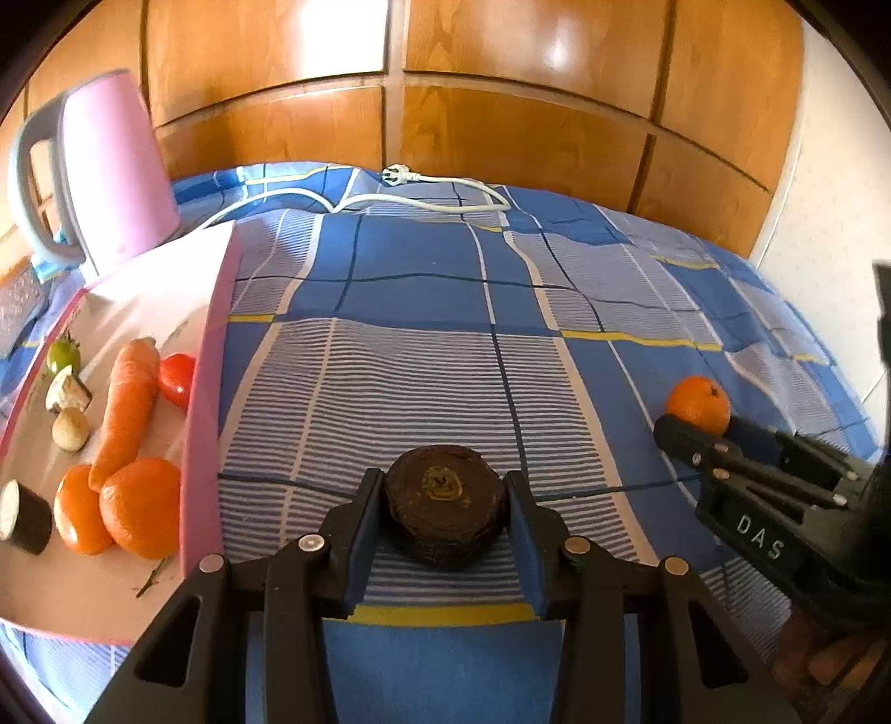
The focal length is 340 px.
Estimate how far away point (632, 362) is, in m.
0.191
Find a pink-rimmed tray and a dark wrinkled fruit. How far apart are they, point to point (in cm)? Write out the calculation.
Pink-rimmed tray: pixel (171, 295), depth: about 19.7 cm
Dark wrinkled fruit: pixel (446, 499), depth: about 10.1 cm
Difference across the image: about 23.7 cm
Depth difference = 19.7 - 10.1 = 9.6 cm
Straight-line distance = sqrt(difference across the image^2 + depth difference^2) = sqrt(23.7^2 + 9.6^2) = 25.6 cm
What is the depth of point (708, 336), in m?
0.223
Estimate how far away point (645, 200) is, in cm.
42.2
